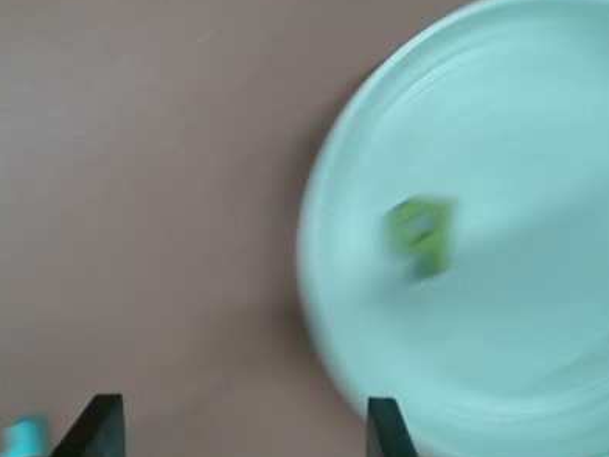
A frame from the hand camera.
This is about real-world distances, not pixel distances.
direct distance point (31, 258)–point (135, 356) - 62 millimeters
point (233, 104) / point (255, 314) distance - 92 millimeters
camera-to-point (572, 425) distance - 271 millimeters
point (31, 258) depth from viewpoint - 258 millimeters
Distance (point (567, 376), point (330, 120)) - 157 millimeters
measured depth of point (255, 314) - 267 millimeters
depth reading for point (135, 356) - 268 millimeters
